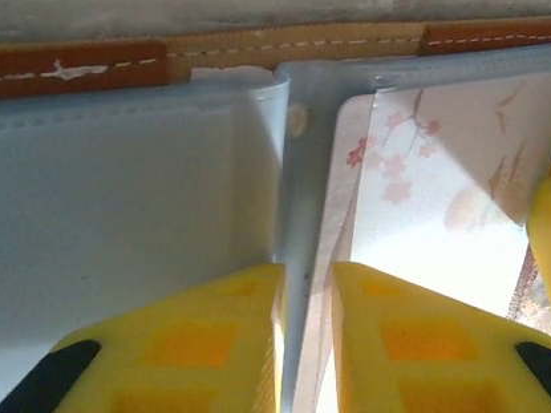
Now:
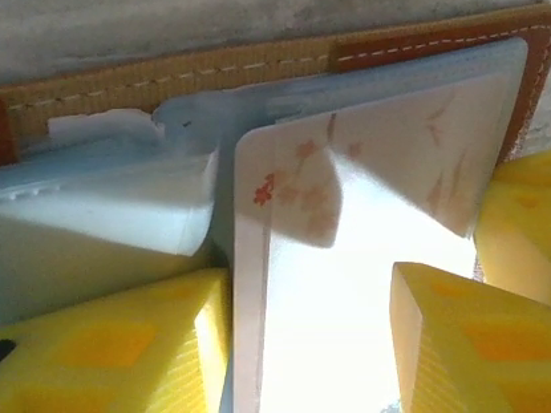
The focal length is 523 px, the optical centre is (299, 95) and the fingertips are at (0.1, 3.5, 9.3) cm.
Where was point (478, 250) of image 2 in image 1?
[534, 236]
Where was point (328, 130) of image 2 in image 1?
[415, 105]
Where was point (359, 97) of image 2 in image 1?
[442, 79]
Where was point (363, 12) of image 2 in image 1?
[450, 5]
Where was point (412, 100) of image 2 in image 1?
[486, 86]
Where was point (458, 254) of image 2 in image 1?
[511, 238]
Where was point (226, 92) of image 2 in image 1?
[332, 62]
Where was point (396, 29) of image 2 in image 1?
[478, 22]
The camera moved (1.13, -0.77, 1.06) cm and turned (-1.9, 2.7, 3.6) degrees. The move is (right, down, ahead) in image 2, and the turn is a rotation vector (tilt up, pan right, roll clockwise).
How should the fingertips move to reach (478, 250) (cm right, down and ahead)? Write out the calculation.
Match in image 1: (534, 236)
Lens distortion: small
Without the rotation = (534, 236) rotated by (1.9, -2.7, -3.6) degrees = (511, 201)
Disparity in y = 201 − 250 = -49 px
Pixels from centre = 201 − 95 = 106 px
Depth = (focal length × move down − pixels from centre × move ahead) ÷ disparity = (523 × (-0.77) − 106 × 1.06) ÷ (-49) = (-402.71 − 112.36) ÷ (-49) = -515.07 ÷ (-49) = 10.5 cm
Right of the camera = (x − centre x) × depth ÷ focal length = (478 − 299) × 10.5 ÷ 523 = 3.6 cm
Down from the camera = (y − centre y) × depth ÷ focal length = (250 − 95) × 10.5 ÷ 523 = 3.1 cm
From the fingertips = (right, down, depth) − fingertips = (3.6, 3.1, 10.5) − (0.1, 3.5, 9.3) = (3.5, -0.4, 1.2) cm
Between the fingers? maybe
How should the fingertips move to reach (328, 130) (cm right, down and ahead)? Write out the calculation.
Match in image 1: (415, 105)
Lens distortion: small
Without the rotation = (415, 105) rotated by (1.9, -2.7, -3.6) degrees = (389, 81)
Disparity in x = 389 − 328 = 61 px
Pixels from centre = 389 − 299 = 90 px
Depth = (focal length × move right − pixels from centre × move ahead) ÷ disparity = (523 × 1.13 − 90 × 1.06) ÷ 61 = (590.99 − 95.4) ÷ 61 = 495.59 ÷ 61 = 8.1 cm
Right of the camera = (x − centre x) × depth ÷ focal length = (328 − 299) × 8.1 ÷ 523 = 0.4 cm
Down from the camera = (y − centre y) × depth ÷ focal length = (130 − 95) × 8.1 ÷ 523 = 0.5 cm
From the fingertips = (right, down, depth) − fingertips = (0.4, 0.5, 8.1) − (0.1, 3.5, 9.3) = (0.3, -3.0, -1.2) cm
Between the fingers? no
